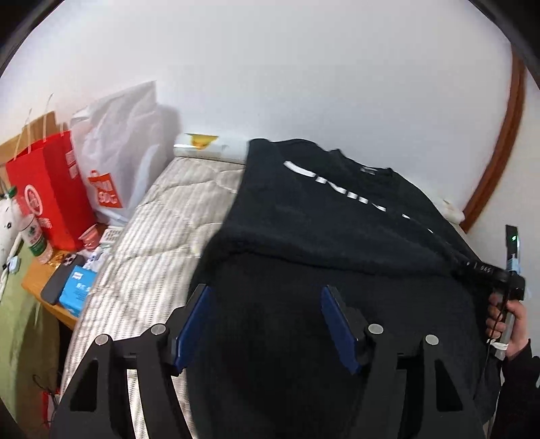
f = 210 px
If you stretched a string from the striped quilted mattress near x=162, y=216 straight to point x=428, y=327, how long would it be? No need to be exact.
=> Roughly 40 centimetres in a straight line.
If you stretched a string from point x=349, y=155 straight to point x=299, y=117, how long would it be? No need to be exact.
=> Roughly 16 centimetres in a straight line.
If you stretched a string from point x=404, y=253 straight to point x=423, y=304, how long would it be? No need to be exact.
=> Roughly 10 centimetres in a straight line.
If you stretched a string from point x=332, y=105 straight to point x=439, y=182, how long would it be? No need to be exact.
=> Roughly 44 centimetres in a straight line.
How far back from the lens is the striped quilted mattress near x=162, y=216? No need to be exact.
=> It's 26 centimetres away.
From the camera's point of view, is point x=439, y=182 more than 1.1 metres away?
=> No
